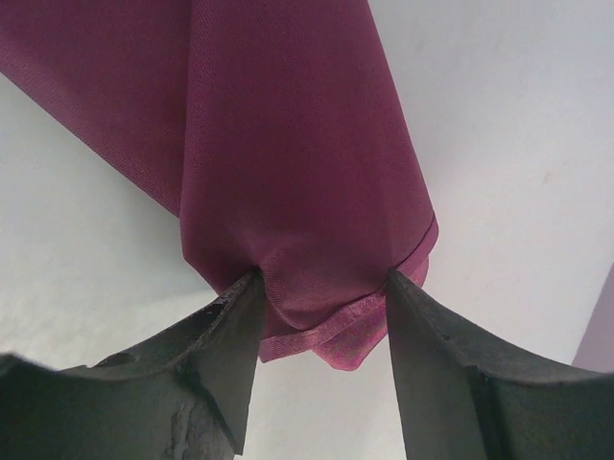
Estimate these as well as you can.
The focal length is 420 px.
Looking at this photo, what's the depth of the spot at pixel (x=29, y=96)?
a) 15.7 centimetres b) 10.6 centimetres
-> b
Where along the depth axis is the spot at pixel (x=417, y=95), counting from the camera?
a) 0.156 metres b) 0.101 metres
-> a
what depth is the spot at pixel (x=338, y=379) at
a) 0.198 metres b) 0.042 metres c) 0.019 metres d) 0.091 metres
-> a
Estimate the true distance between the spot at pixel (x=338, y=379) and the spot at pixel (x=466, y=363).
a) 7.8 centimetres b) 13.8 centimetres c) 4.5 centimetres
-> b
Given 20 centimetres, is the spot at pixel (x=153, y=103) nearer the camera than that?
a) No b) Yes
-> b
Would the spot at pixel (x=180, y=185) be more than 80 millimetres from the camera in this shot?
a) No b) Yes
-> b
